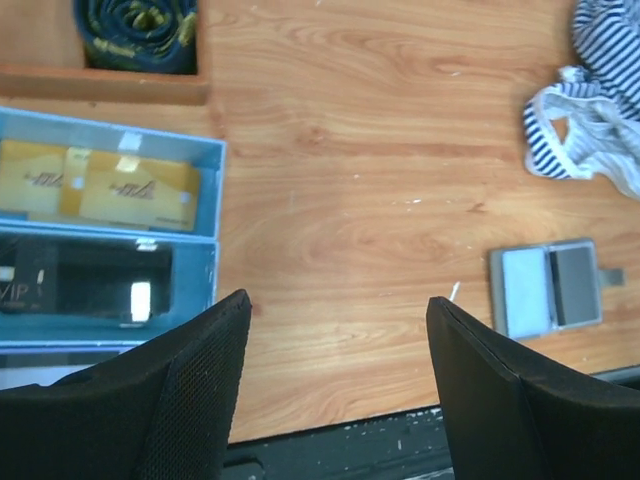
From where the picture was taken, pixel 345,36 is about 0.429 meters away.
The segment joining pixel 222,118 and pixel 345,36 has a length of 0.151 meters.
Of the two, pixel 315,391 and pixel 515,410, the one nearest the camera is pixel 515,410.
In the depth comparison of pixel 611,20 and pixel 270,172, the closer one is pixel 270,172.
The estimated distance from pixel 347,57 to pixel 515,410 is 0.414 meters.
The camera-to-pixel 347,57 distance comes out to 0.428 meters.
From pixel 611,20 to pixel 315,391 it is 0.517 meters.
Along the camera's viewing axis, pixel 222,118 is 0.391 meters out.
